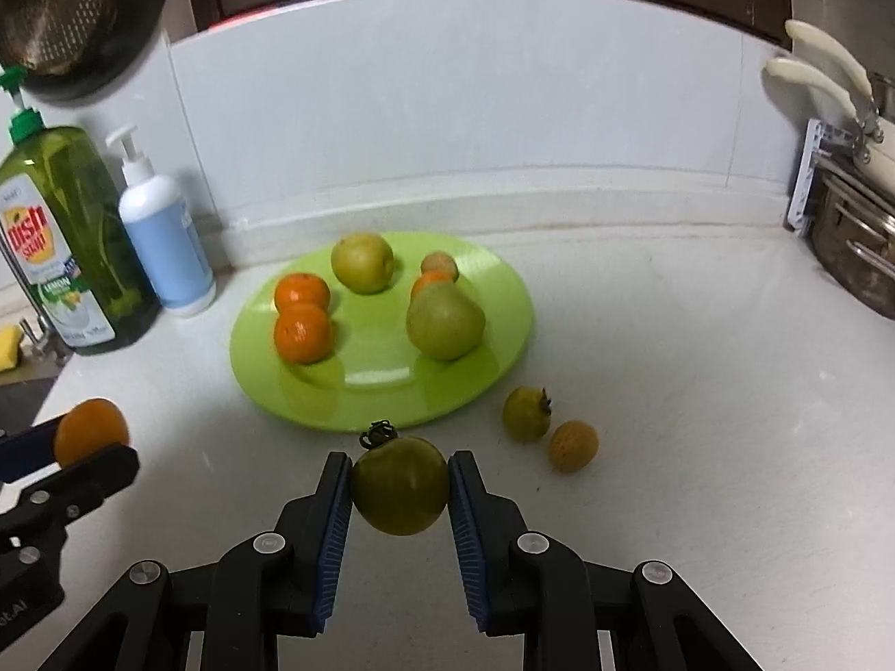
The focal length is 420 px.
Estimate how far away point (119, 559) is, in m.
0.19
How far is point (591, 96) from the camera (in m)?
0.32
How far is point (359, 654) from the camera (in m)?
0.15
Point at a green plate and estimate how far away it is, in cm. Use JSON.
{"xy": [376, 374], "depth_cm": 27.8}
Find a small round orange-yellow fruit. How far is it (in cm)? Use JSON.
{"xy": [94, 424], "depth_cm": 13.0}
